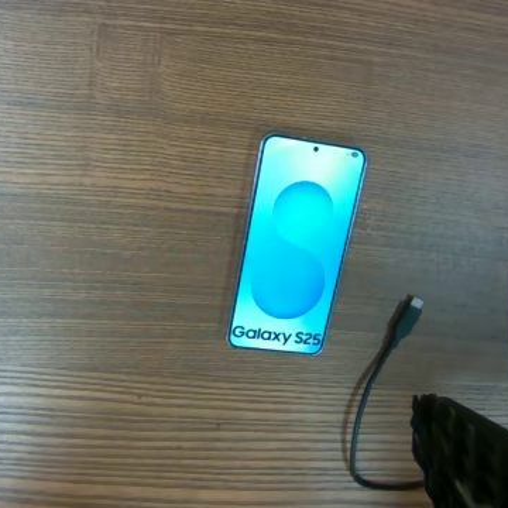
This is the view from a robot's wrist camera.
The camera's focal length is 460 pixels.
How far to the left or right of where the gripper is pointing is the phone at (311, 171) in centimeters?
Right 6.5 cm.
Find the depth of the phone. (Unit: centimeters)
~29.1 cm.
